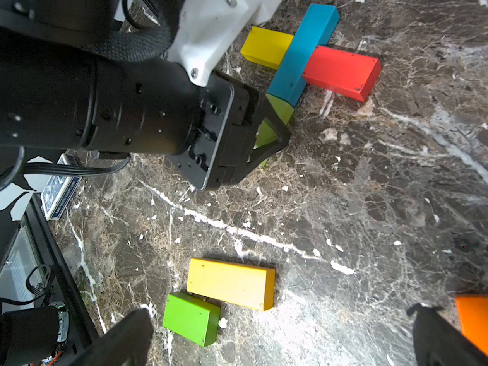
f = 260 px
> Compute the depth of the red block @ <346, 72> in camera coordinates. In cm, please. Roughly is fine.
21 centimetres.
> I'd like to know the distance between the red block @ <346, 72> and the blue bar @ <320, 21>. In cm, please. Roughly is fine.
6 centimetres.
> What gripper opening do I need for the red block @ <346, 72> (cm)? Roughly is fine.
3 centimetres.
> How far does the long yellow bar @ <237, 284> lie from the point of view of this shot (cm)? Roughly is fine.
22 centimetres.
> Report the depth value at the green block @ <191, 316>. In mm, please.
244 millimetres.
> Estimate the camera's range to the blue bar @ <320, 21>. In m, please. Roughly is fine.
0.24 metres.
